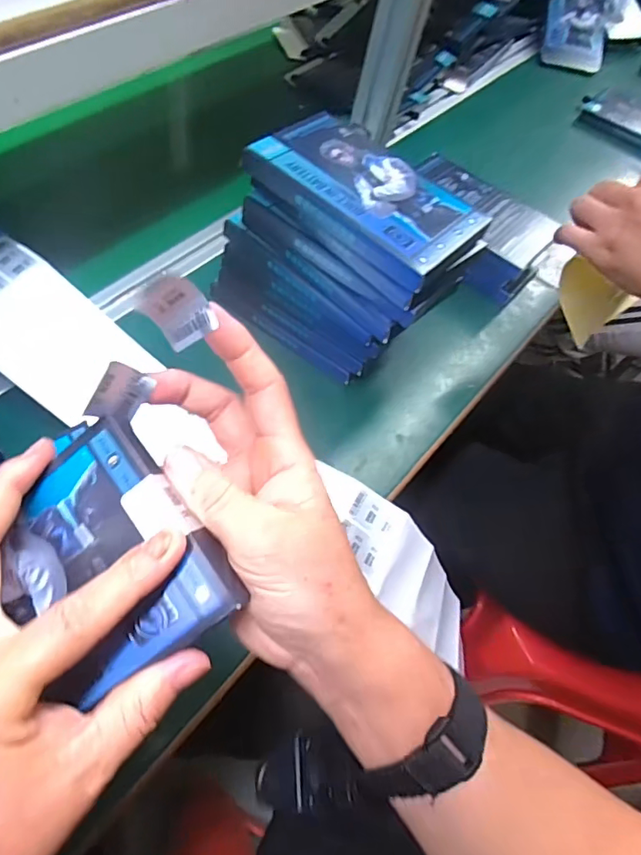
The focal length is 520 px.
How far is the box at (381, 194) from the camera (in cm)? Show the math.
Edge pixels: (270, 134), (450, 266)
Physical size ≈ 16.3 cm
Size in the image = √((450 - 270)² + (266 - 134)²) = 223 px
Distance = focal length · physical size / size in the image = 520 · 16.3 / 223 = 38.0 cm
